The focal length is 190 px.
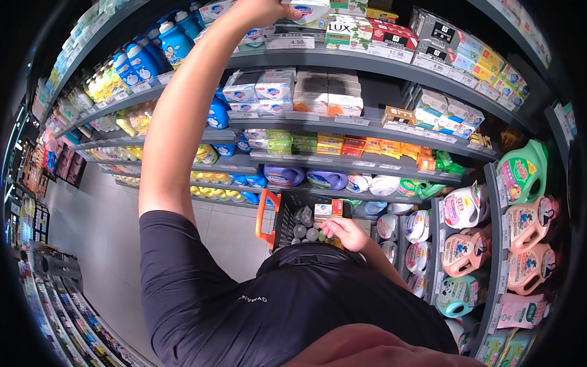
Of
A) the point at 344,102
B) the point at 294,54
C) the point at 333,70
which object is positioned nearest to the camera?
the point at 294,54

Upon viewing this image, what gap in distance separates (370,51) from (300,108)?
27.3 centimetres

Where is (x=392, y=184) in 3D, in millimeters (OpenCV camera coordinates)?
(568, 5, 988)

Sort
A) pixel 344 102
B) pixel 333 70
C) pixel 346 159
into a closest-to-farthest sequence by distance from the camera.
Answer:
pixel 344 102 → pixel 333 70 → pixel 346 159

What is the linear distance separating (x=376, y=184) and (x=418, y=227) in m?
0.358

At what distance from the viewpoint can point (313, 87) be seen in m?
0.513

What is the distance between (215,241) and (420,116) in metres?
1.747

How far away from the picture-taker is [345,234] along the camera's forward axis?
1.454 feet

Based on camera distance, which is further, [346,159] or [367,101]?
[346,159]

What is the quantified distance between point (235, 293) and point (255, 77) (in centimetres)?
52.8

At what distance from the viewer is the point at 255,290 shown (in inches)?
10.41

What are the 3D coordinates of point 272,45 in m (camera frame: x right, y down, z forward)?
(-0.042, -0.283, 0.313)

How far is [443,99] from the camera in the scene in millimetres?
406

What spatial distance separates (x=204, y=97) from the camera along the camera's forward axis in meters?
0.203

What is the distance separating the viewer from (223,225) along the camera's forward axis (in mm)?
1631

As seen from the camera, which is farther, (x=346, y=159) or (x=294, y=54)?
(x=346, y=159)

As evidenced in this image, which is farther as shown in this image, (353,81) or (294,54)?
(353,81)

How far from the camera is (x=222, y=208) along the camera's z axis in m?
1.701

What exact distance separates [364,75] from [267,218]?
1.307 m

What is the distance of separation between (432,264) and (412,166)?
477 mm

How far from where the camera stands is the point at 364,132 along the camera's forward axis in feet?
2.098

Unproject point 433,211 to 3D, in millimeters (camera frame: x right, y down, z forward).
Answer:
(659, 131, 714)

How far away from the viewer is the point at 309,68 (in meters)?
0.536
